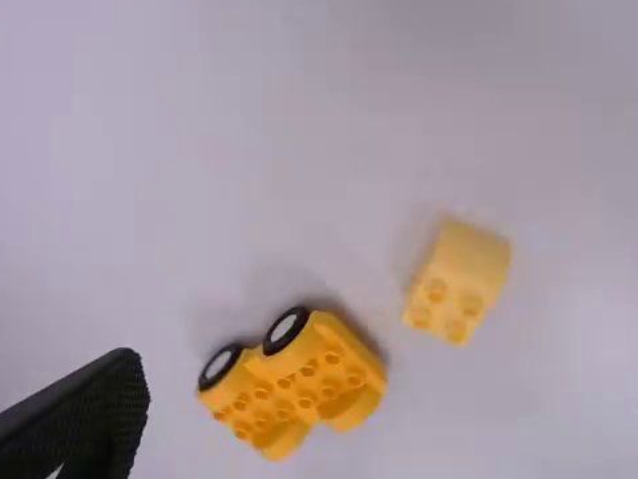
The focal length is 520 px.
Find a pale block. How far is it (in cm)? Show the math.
Pixel: (460, 284)
Endpoints: (435, 335), (480, 226)
Span in pixels = sqrt((480 - 435)**2 + (335 - 226)**2) = 118 px
Real span ~ 5.3 cm
Distance from the camera = focal length * real span / span in pixels = 520 * 5.3 / 118 = 23.4 cm
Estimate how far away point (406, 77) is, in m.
0.205
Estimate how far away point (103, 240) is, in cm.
25.9
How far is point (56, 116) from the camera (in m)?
0.232
